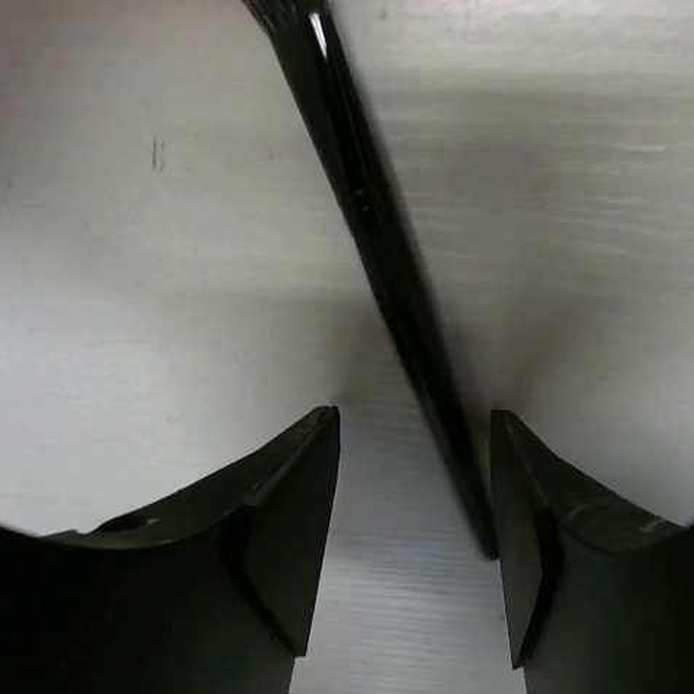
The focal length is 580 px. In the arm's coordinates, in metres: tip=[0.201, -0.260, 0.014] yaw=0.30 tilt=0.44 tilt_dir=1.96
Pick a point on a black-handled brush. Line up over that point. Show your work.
Black-handled brush: pixel (299, 25)
Spot straight below the gripper: (413, 415)
Offset right in the image ≈ -0.019 m
Offset up in the image ≈ 0.090 m
Image right, in the arm's axes = (cos(yaw), sin(yaw)) = (cos(0.30), sin(0.30)) = (0.955, 0.296)
Image up, in the arm's axes = (-sin(yaw), cos(yaw)) = (-0.296, 0.955)
Move = offset right * image right + offset up * image up = -0.019 * (0.955, 0.296) + 0.090 * (-0.296, 0.955) = (-0.045, 0.080) m
Goal = tip + move = (0.201, -0.260) + (-0.045, 0.080) = (0.156, -0.180) m
Distance to move = sqrt((-0.045)^2 + 0.080^2) = 0.092 m
Lined up already (within 0.02 m)? 0.092 >= 0.02, so no
